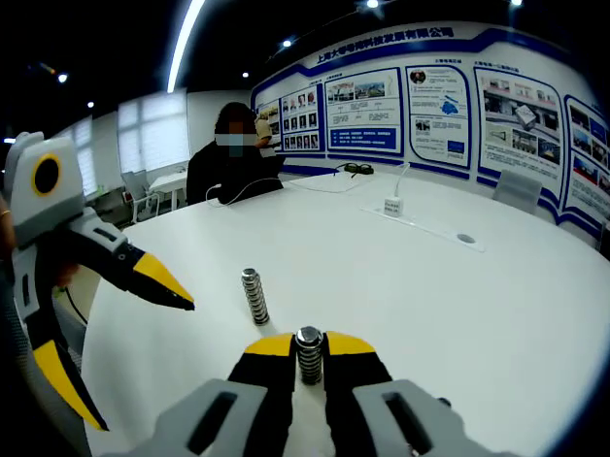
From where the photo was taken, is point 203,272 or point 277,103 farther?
point 277,103

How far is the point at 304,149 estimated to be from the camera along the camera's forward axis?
10.569 feet

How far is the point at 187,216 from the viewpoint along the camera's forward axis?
0.51 meters

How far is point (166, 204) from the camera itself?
1.85 m

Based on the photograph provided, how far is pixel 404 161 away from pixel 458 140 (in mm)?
691

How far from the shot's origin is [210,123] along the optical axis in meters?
3.80

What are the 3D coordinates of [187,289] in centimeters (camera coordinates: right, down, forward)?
(-14.9, 7.6, 22.1)

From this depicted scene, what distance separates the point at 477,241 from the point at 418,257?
169 millimetres

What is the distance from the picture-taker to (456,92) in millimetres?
1188

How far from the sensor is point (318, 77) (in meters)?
2.42

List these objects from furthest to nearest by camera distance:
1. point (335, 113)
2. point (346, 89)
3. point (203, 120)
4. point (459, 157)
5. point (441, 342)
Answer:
1. point (203, 120)
2. point (335, 113)
3. point (346, 89)
4. point (459, 157)
5. point (441, 342)

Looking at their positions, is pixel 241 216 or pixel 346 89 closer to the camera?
pixel 241 216

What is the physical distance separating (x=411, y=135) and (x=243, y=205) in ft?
6.56

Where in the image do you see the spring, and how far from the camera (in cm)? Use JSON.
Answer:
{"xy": [309, 354], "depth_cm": 9.9}

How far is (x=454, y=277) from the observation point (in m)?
0.21

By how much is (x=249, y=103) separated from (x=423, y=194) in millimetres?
4924

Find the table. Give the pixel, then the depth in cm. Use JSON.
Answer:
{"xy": [385, 278], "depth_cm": 22.6}

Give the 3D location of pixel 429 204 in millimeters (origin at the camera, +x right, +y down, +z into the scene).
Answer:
(353, -72, 501)

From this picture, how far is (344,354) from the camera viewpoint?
76 mm
